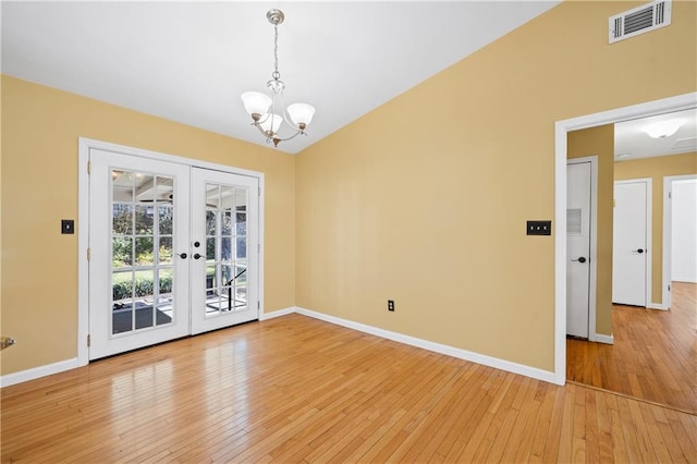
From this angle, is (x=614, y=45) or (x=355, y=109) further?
(x=355, y=109)

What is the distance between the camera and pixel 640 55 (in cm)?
210

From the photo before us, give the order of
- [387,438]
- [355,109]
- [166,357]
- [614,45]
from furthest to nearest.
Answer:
[355,109] > [166,357] > [614,45] > [387,438]

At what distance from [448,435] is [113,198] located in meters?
3.57

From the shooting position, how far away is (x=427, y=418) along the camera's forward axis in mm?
1974

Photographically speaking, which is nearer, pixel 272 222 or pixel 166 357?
pixel 166 357

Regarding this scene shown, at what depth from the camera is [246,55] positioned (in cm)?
247

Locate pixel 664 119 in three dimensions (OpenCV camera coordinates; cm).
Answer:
(343, -122, 317)

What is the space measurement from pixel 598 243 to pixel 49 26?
537cm

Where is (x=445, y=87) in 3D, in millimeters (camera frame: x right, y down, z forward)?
(1004, -1487, 3014)

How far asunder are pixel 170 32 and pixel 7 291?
2.45 metres

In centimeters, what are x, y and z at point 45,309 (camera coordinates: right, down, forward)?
(-264, 68, 255)

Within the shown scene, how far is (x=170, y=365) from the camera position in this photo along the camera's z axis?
2756 millimetres

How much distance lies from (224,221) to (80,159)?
4.94 ft

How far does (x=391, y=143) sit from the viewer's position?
3.45 m

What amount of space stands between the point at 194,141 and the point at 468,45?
313cm

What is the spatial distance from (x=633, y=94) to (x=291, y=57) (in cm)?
266

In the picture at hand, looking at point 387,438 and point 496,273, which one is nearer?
point 387,438

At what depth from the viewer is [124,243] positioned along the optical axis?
3010mm

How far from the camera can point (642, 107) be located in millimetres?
2090

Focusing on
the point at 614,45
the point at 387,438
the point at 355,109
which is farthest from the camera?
the point at 355,109

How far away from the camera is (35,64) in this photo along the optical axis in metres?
2.31

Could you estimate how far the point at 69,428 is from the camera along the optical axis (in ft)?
6.15
